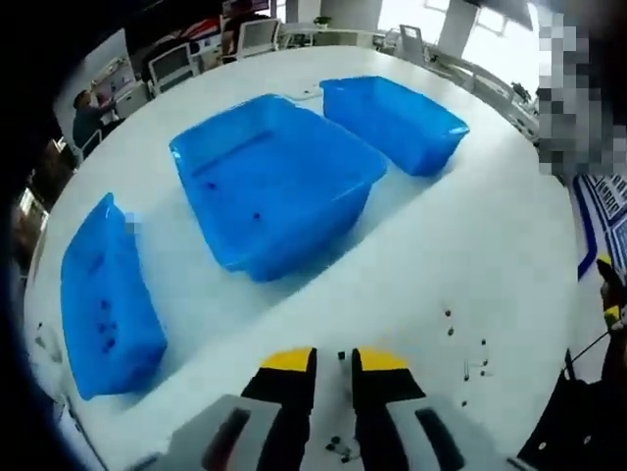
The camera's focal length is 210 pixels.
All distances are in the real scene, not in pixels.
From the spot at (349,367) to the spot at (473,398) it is 11.9 cm.
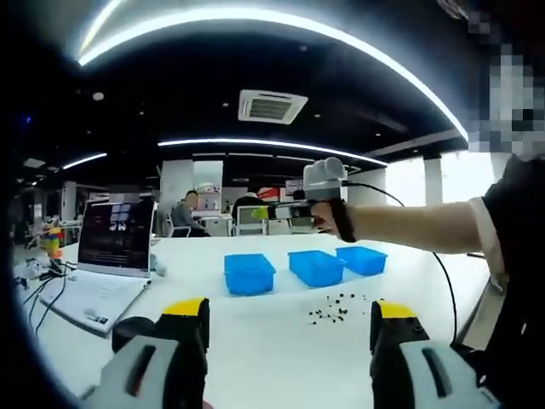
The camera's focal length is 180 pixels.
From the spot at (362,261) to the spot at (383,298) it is 16.5 cm.
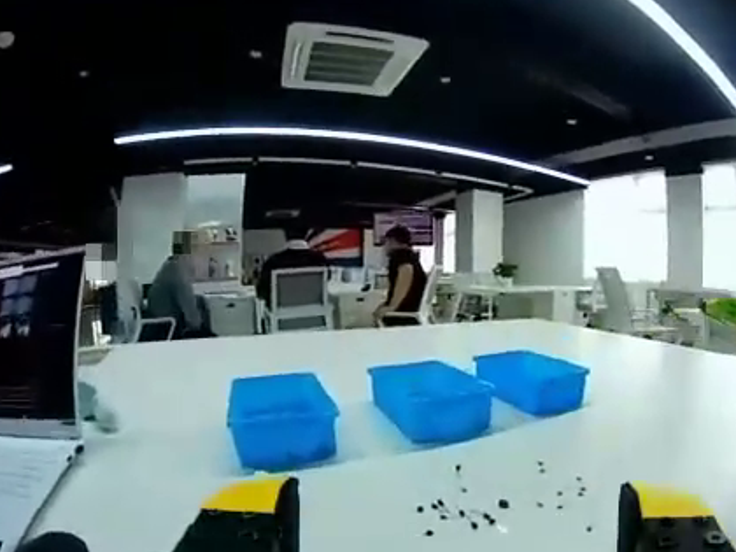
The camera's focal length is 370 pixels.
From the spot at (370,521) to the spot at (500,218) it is 548.6 cm.
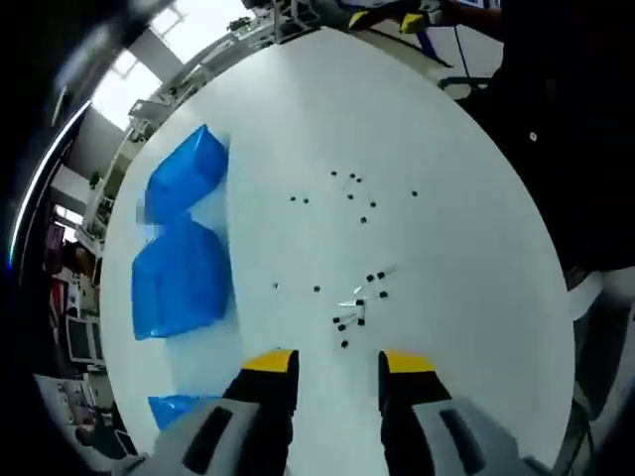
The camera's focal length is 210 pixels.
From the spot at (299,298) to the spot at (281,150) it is 18.3 cm.
